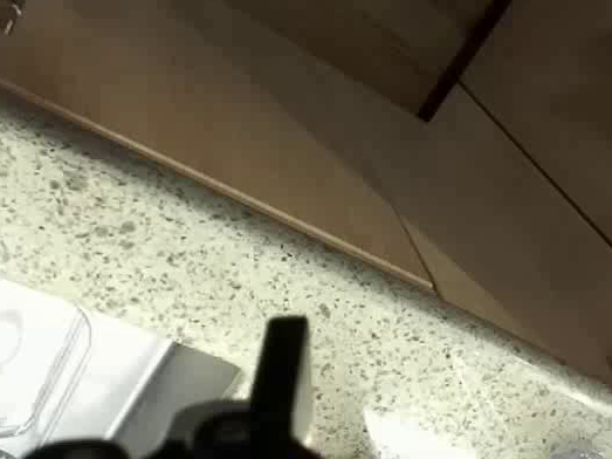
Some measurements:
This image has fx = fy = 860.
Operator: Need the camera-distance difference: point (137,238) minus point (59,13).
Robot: About -177 millimeters
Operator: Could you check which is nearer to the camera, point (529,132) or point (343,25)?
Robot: Point (529,132)
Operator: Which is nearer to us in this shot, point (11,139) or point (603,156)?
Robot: Point (11,139)
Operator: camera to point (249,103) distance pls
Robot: About 755 millimeters
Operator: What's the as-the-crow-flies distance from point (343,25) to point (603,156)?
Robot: About 465 millimeters
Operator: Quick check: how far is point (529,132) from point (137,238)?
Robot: About 660 millimeters
